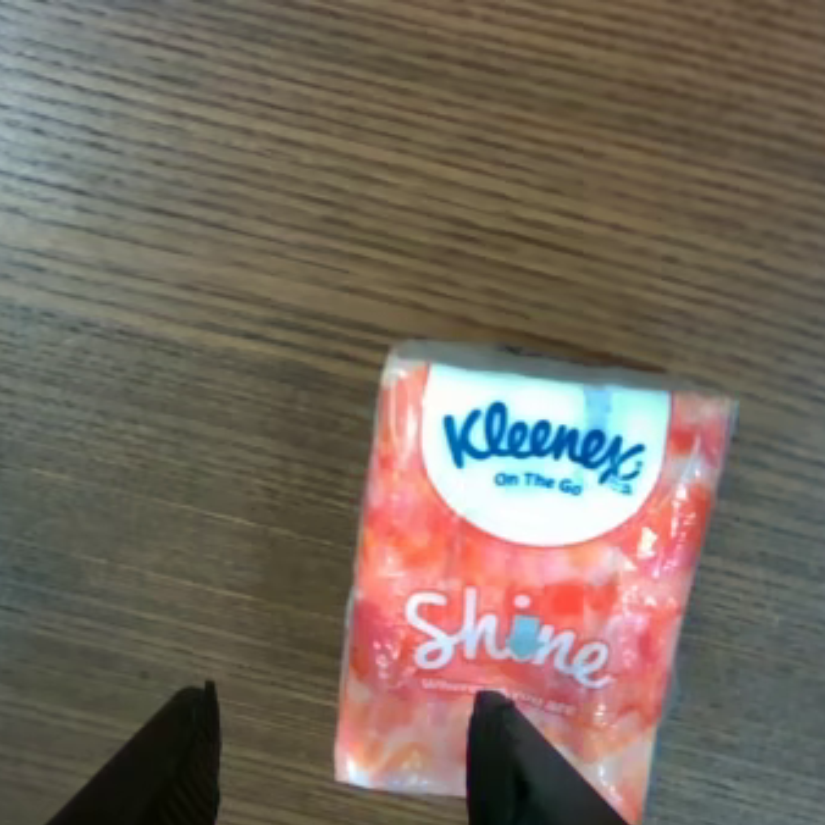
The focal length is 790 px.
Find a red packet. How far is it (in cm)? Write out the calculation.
Location: (547, 462)
Edge pixels: (358, 557), (684, 605)
Apparent size = √((684 - 358)² + (605 - 557)²) = 330 px
Real size ≈ 5.0 cm
Depth = focal length × real size / apparent size = 790 × 5.0 / 330 = 12.0 cm
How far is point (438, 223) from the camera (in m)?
0.139
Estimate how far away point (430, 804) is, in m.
0.163
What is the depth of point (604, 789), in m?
0.126
